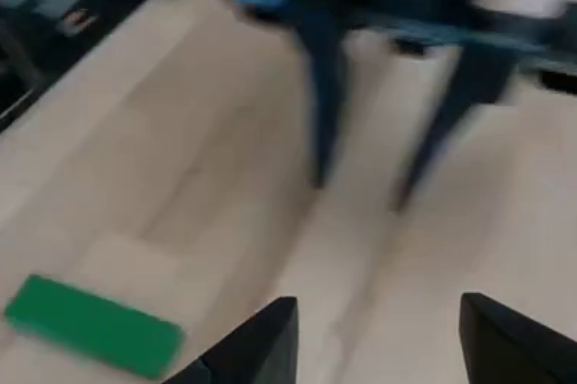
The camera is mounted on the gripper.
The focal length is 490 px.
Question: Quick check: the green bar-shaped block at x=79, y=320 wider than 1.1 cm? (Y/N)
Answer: Y.

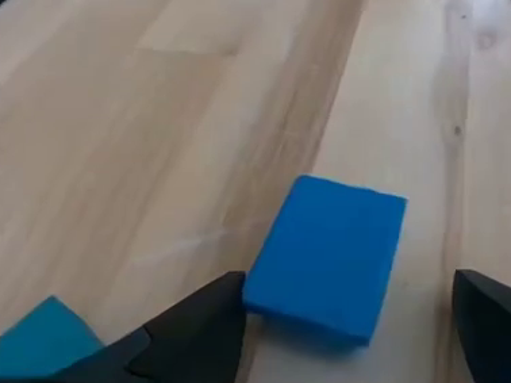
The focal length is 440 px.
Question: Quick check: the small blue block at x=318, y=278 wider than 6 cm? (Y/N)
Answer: N.

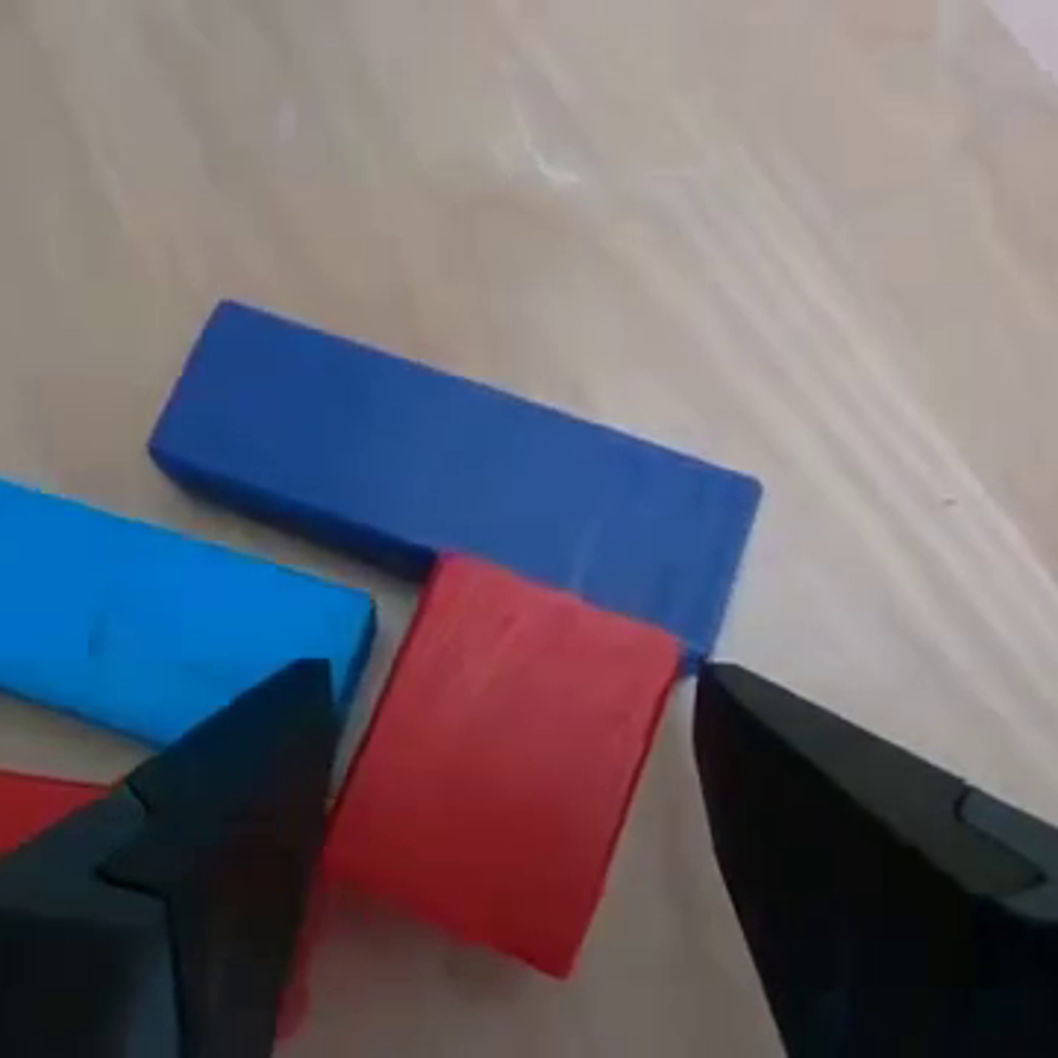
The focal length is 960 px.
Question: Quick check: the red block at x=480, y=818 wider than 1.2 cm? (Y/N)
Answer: Y.

